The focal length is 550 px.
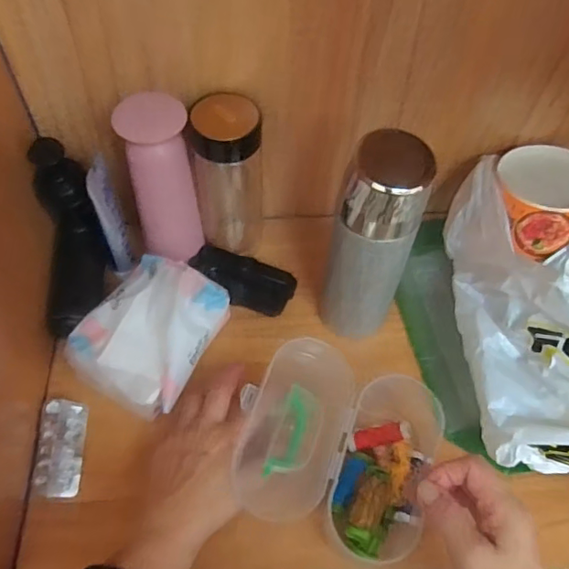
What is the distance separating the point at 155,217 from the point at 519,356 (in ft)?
1.178

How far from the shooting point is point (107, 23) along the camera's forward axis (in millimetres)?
429

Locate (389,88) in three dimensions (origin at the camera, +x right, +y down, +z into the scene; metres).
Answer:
(0.096, -0.180, 0.501)

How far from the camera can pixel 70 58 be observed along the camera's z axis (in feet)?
1.488

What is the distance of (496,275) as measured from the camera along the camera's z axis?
51.9cm

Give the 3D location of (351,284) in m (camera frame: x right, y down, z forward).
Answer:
(0.059, 0.000, 0.475)

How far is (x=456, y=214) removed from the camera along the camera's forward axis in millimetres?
561

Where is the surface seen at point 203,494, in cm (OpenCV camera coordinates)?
(-6.0, 15.7, 40.7)

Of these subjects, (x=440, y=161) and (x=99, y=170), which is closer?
(x=99, y=170)

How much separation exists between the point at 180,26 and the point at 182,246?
0.705 ft

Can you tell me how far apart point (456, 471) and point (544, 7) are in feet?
1.219

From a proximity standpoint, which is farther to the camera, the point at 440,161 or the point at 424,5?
the point at 440,161

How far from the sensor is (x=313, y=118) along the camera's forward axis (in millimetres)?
525

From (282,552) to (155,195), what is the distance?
0.332 m

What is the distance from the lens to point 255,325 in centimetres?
56.5

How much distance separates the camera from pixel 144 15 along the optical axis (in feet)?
1.395

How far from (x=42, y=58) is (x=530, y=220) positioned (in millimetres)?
455

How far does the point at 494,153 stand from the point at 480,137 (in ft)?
0.070

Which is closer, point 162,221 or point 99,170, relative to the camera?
point 99,170

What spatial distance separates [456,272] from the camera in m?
0.575

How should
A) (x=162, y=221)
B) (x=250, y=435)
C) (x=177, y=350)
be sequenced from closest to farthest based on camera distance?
(x=250, y=435), (x=177, y=350), (x=162, y=221)

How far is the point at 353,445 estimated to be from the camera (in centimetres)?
48.4

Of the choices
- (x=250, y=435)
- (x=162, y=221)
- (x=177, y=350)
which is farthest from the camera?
(x=162, y=221)
